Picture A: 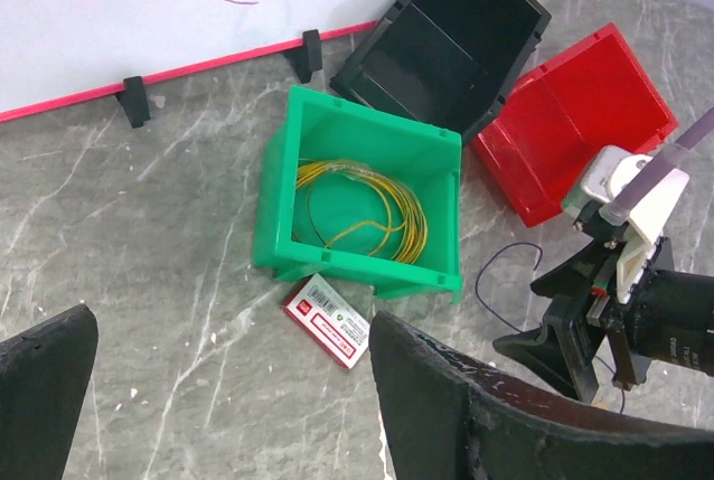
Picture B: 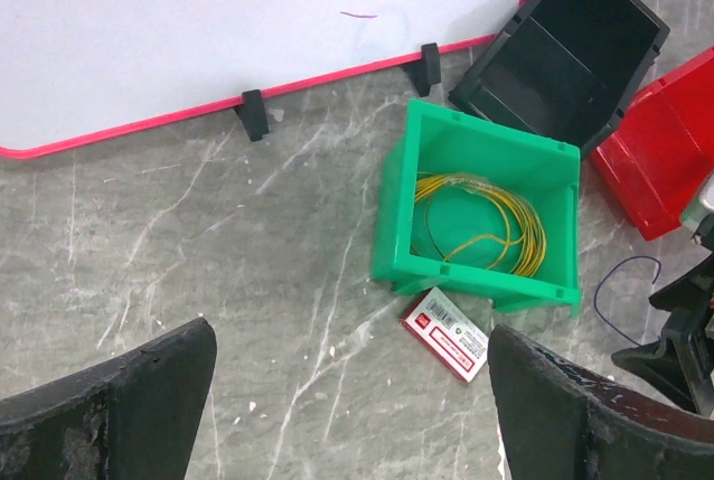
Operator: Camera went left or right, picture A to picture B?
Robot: left
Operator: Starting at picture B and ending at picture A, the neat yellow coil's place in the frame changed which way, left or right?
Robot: left
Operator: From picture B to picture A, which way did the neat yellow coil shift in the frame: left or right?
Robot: left
